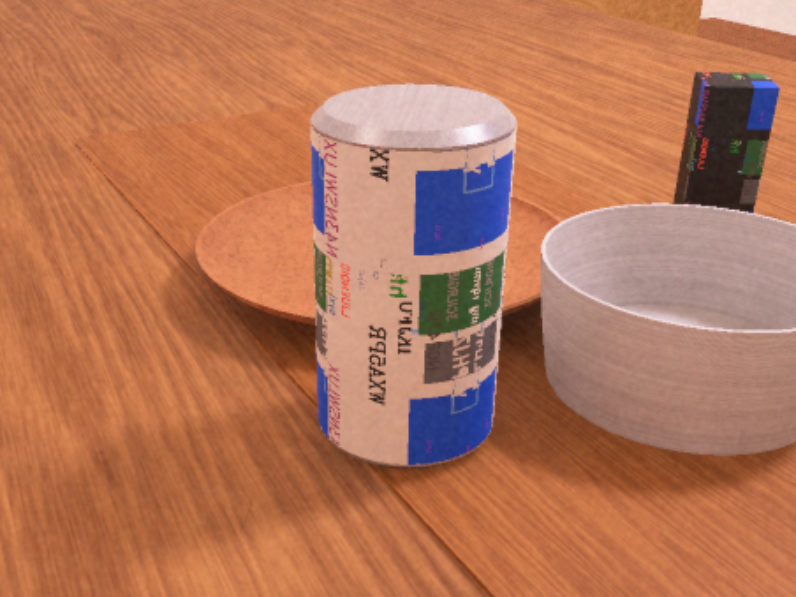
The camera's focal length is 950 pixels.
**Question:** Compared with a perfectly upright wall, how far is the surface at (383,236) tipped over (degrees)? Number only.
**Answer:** 0

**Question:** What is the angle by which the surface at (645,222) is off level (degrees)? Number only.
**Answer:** 85

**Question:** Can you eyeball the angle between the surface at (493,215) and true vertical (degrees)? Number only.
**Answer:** 0

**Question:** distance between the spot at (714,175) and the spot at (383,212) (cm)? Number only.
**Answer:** 26.4

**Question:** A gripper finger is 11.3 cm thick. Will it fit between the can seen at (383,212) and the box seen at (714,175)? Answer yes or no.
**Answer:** yes

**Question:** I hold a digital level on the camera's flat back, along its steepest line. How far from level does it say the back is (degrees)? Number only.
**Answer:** 64

